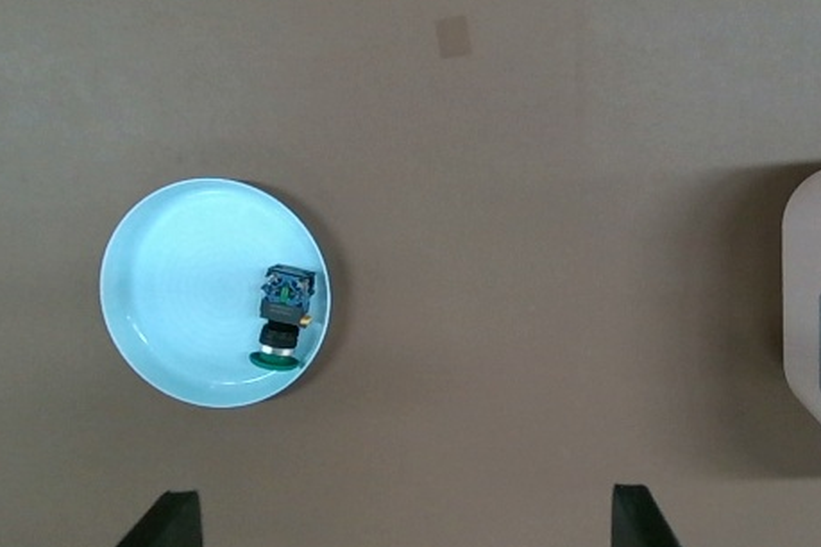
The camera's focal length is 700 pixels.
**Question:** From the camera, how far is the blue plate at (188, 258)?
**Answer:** about 0.561 metres

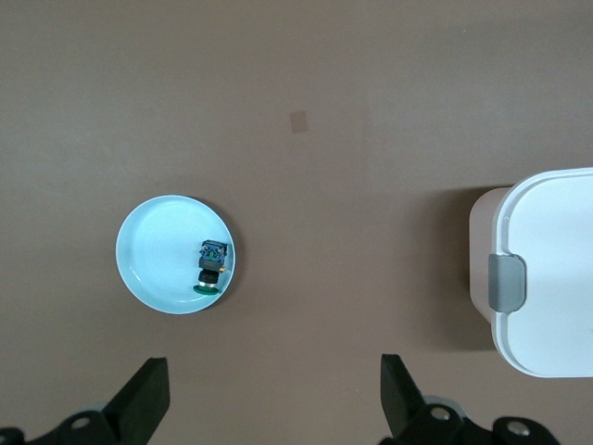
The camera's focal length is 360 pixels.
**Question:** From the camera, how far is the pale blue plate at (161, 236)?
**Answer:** about 0.562 metres

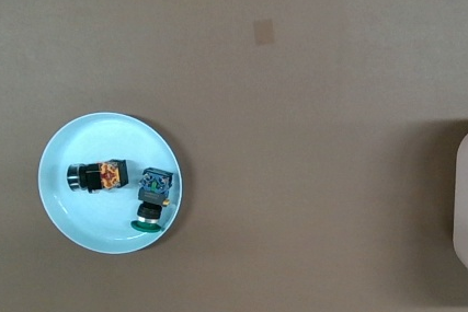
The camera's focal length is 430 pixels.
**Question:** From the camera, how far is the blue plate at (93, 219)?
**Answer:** about 0.570 metres

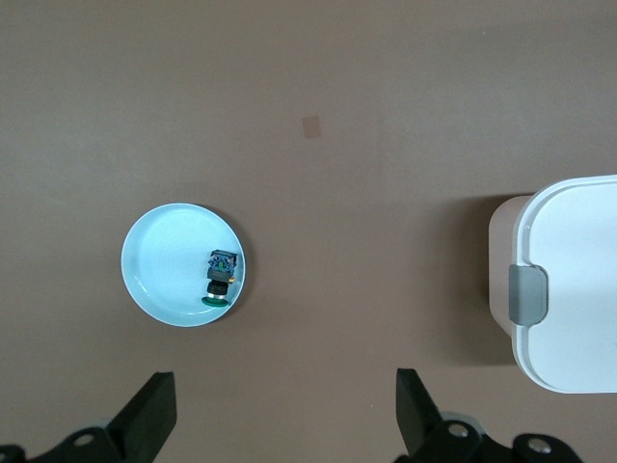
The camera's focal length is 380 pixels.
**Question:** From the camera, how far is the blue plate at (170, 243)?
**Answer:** about 0.561 metres

